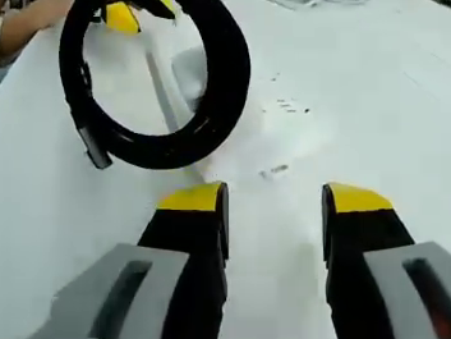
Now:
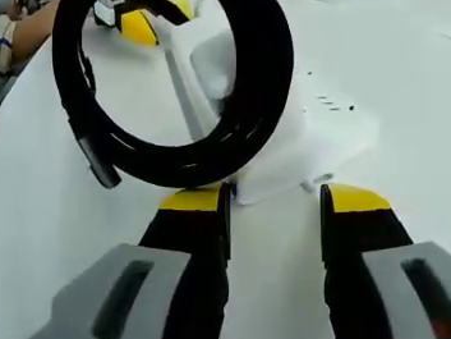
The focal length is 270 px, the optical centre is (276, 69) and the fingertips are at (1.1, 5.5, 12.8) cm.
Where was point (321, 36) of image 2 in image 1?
[289, 43]
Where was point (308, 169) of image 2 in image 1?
[265, 160]
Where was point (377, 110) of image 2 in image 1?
[332, 112]
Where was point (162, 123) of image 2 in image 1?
[145, 114]
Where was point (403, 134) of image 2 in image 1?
[354, 135]
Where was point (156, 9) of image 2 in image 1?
[140, 4]
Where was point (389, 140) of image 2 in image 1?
[341, 139]
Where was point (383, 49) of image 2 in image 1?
[346, 58]
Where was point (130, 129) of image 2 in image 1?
[123, 123]
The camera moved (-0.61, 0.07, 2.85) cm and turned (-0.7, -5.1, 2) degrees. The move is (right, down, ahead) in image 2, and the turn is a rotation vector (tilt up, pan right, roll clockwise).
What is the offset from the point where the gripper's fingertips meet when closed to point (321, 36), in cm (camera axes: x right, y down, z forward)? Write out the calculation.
In image 1: (289, 43)
Lens distortion: small
Corrected for the turn = (289, 43) rotated by (0.7, 5.1, -2) degrees = (312, 39)
Disparity in x = 312 − 321 = -9 px, too small to triangulate
Estimated depth ≈ 32.3 cm
Right of the camera = (x − centre x) × depth ÷ focal length = (321 − 276) × 32.3 ÷ 270 = 5.4 cm
Down from the camera = (y − centre y) × depth ÷ focal length = (36 − 69) × 32.3 ÷ 270 = -3.9 cm
Offset = (right, down, depth) − fingertips = (5.4, -3.9, 32.3) − (1.1, 5.5, 12.8) = (4.3, -9.4, 19.5) cm
Between the fingers? no
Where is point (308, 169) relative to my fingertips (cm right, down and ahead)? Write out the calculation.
In image 1: (265, 160)
Lens distortion: too large to triangulate
Estimated depth ≈ 13.5 cm
Right of the camera ≈ 1.7 cm
Down from the camera ≈ 5.3 cm
Offset = (right, down, depth) − fingertips = (1.7, 5.3, 13.5) − (1.1, 5.5, 12.8) = (0.6, -0.2, 0.7) cm
Between the fingers? maybe
